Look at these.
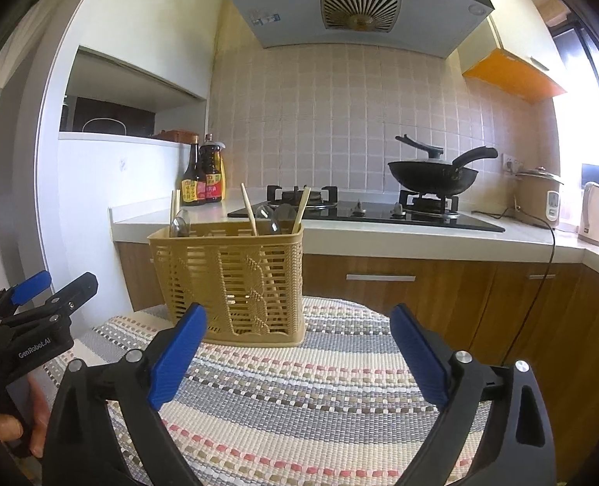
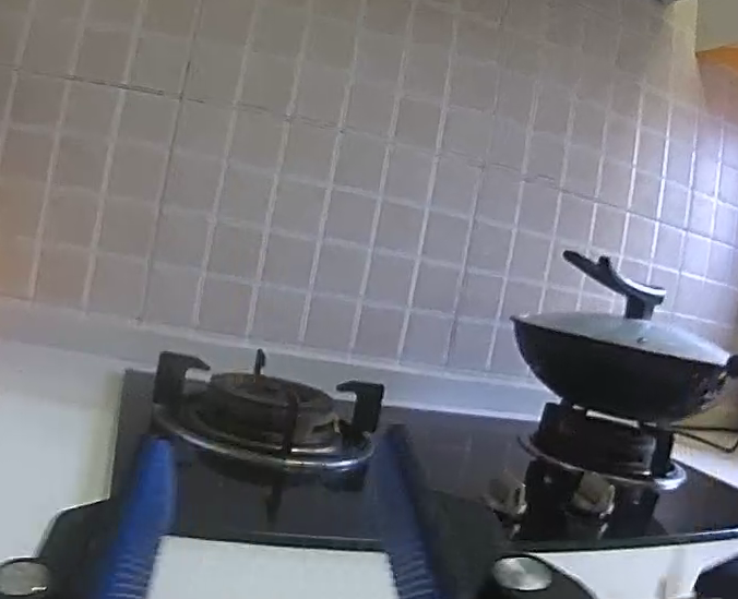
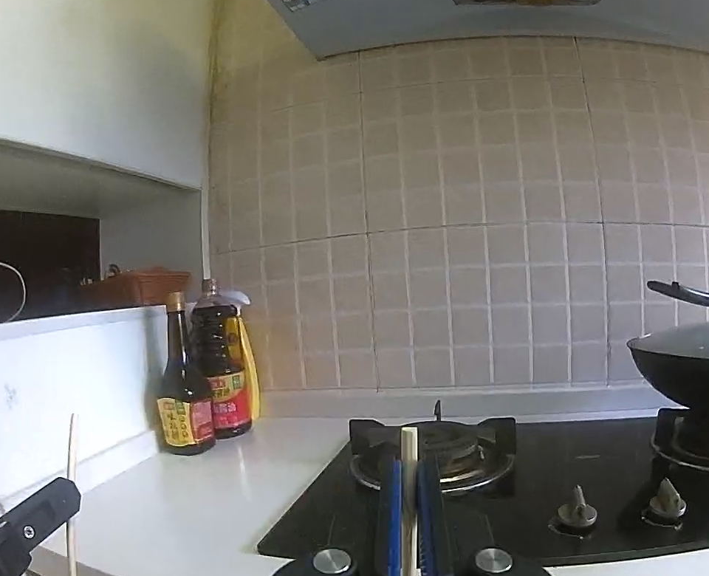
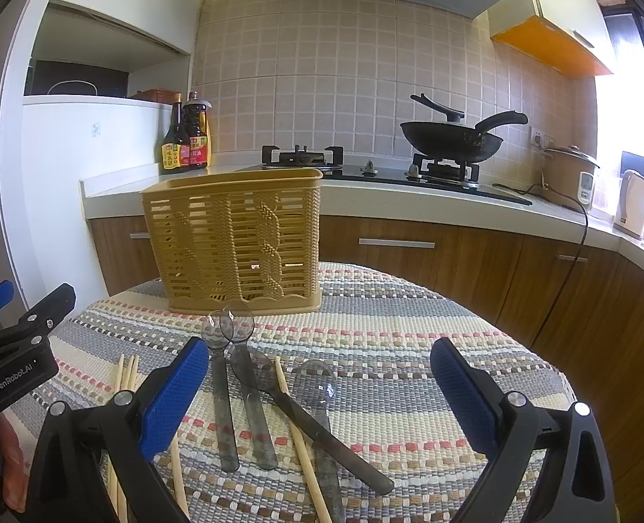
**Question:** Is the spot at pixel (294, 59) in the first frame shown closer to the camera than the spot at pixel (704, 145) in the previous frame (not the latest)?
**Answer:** No.

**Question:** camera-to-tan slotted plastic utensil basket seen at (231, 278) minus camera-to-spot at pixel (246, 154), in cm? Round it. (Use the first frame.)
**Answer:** -75

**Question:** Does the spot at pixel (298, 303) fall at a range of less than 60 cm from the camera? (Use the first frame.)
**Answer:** Yes.

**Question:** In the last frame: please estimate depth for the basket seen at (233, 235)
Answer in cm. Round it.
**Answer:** 25

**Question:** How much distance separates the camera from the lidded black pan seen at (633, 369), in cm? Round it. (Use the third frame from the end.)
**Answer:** 67

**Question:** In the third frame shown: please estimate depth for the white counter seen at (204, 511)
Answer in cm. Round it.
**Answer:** 48

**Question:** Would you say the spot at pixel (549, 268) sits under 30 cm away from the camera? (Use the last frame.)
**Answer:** No.

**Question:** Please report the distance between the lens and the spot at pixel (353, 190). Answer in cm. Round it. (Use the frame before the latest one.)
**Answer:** 89

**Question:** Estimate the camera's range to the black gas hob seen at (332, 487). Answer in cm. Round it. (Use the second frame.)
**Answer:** 53

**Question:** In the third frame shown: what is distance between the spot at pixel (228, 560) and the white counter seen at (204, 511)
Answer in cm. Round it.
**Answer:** 13

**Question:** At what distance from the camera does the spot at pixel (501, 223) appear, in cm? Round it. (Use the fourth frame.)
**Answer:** 44

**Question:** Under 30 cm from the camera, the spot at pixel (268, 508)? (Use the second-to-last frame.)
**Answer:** No.

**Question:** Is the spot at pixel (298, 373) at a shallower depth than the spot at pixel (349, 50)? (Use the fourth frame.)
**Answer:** Yes.

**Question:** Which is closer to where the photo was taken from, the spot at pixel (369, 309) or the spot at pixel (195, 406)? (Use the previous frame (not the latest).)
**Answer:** spot at pixel (195, 406)

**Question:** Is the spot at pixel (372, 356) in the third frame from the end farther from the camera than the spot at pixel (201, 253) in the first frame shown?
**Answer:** Yes.

